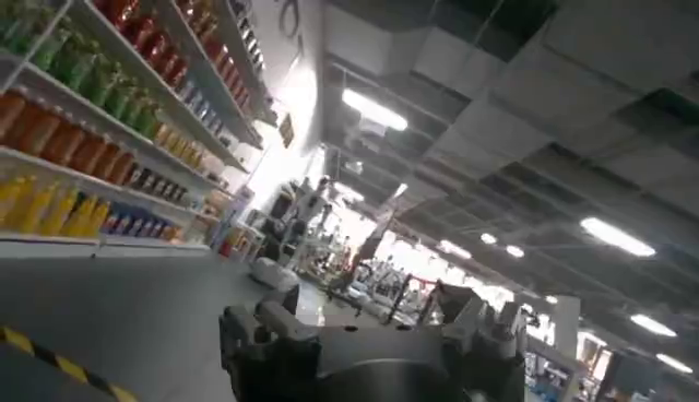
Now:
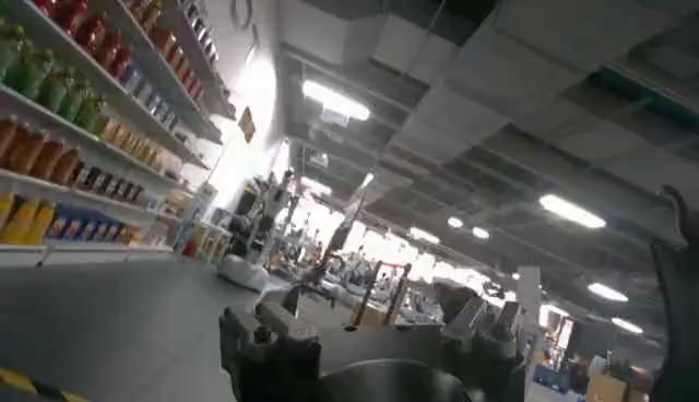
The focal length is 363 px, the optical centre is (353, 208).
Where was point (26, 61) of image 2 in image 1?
[97, 72]
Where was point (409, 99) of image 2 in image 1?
[448, 113]
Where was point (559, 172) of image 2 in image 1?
[604, 194]
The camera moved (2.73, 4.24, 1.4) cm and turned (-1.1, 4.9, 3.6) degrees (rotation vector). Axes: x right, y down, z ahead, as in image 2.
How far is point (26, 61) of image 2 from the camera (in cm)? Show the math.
Same point in image 1: (97, 72)
Lens distortion: small
Corrected for the turn = (97, 72) rotated by (1.1, -4.9, -3.6) degrees = (36, 73)
Parallax in y = 73 - 61 = 12 px
Pixels from centre = 73 - 208 = -135 px
Depth = (focal length * move down - pixels from centre * move ahead) / parallax = (363 * 4.24 - (-135) * 1.4) / 12 = (1539.12 - (-189)) / 12 = 1728.12 / 12 = 144.0 cm
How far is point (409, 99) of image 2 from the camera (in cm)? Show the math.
Same point in image 1: (448, 113)
Lens distortion: small
Corrected for the turn = (448, 113) rotated by (1.1, -4.9, -3.6) degrees = (410, 103)
Parallax in y = 103 - 99 = 4 px, too small to triangulate
Depth by eye ≈ 627.2 cm
